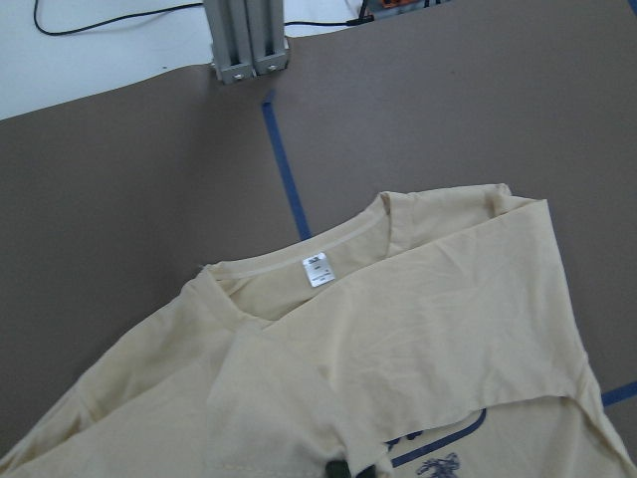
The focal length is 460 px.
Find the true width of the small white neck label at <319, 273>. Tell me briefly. It measures about 21 mm.
